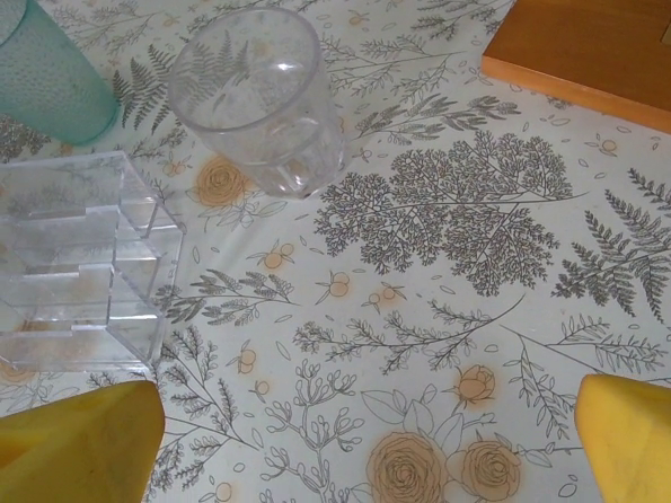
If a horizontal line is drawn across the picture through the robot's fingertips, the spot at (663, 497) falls below it.
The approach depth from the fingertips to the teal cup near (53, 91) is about 24.4 cm.
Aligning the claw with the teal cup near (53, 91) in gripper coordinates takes 21.3 cm left and 3.2 cm up.
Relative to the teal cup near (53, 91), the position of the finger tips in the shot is lower.
